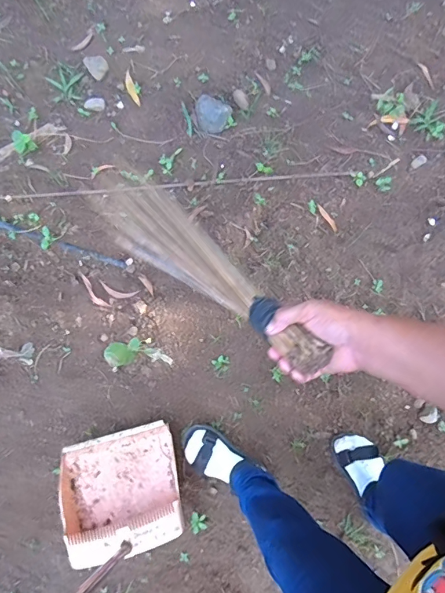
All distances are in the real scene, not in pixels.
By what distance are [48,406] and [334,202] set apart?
1.051m

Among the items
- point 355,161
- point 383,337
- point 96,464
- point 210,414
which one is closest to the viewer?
point 383,337

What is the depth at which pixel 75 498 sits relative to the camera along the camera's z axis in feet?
3.248

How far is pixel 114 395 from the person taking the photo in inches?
45.29

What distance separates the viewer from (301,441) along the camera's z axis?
111.6 centimetres

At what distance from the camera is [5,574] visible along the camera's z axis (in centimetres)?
109.6

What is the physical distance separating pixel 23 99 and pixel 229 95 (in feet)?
2.288

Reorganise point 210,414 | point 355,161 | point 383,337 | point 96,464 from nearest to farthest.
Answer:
point 383,337, point 96,464, point 210,414, point 355,161

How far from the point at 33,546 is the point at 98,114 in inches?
51.91

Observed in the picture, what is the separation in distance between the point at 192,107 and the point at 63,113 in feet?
1.449

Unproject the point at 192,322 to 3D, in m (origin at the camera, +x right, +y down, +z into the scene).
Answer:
(-0.084, 0.073, 1.163)

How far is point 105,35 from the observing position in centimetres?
142.4

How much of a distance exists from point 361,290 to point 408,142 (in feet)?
1.860

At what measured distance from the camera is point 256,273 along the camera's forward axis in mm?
1229

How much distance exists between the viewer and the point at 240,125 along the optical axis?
1433 millimetres

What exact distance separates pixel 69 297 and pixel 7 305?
0.161 meters

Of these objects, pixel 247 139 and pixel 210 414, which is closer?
pixel 210 414

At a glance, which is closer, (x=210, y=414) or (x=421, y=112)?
(x=210, y=414)

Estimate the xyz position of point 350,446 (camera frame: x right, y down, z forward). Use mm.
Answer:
(327, 385, 1081)

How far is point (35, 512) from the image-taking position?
43.55 inches

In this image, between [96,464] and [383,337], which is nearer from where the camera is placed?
[383,337]

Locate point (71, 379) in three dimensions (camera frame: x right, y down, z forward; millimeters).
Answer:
(-412, 227, 1153)

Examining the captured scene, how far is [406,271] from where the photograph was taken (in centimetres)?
128.0
